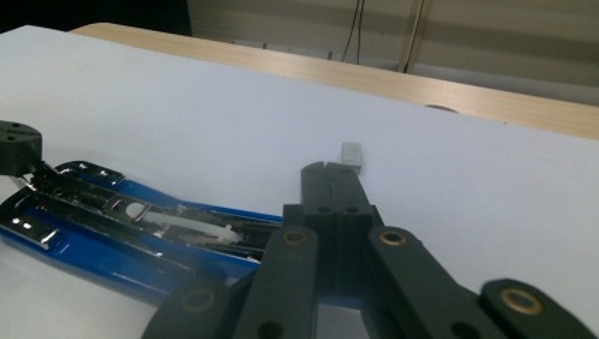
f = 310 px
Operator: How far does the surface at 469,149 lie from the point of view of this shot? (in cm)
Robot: Around 22.2 cm.
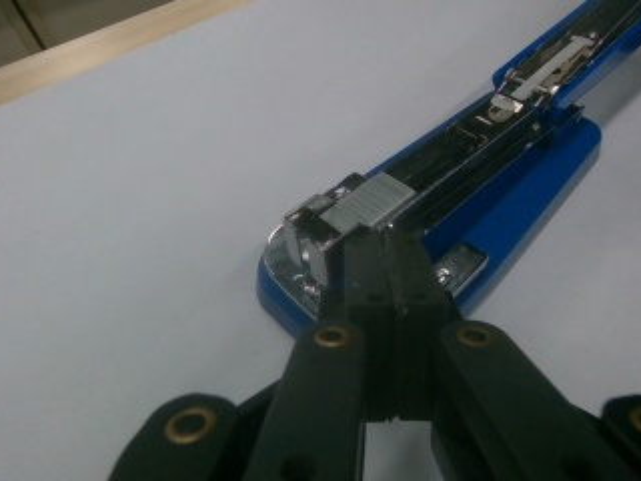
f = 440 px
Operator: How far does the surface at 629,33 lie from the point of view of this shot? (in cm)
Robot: Around 15.5 cm.
